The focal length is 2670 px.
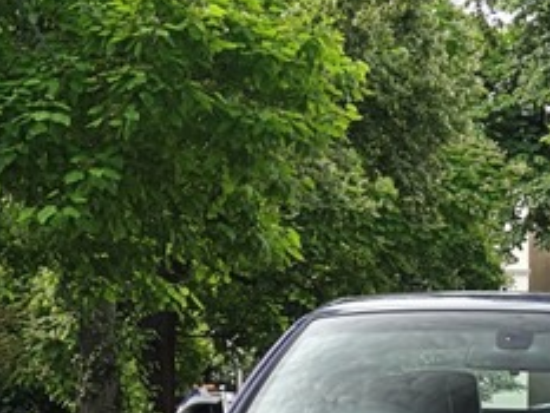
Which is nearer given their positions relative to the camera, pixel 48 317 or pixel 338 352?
pixel 338 352

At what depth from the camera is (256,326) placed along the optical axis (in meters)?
47.2

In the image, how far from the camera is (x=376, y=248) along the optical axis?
142 feet

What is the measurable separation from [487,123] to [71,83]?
88.9 feet

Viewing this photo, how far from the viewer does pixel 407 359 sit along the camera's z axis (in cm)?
843

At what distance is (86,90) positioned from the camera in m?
28.5

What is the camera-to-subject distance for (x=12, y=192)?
28.9m

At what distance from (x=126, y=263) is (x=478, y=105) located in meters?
16.1

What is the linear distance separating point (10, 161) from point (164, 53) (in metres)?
2.28

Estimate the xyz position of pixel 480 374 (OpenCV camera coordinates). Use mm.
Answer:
(645, 526, 8358)

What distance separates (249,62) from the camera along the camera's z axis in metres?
30.0

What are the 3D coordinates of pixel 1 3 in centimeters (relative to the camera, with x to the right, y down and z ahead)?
(-252, -187, 2464)

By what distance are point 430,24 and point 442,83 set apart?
1137 mm

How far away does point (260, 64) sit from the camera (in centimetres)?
2994

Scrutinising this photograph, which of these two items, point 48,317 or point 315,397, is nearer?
point 315,397

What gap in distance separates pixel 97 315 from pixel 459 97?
24.1ft

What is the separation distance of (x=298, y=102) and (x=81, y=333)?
11645 mm

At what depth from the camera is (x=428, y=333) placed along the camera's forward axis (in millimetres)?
8575

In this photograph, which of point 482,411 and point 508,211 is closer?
point 482,411

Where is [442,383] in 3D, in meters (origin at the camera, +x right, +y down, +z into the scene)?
(0.52, 0.55, 8.30)

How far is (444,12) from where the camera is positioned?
152 ft
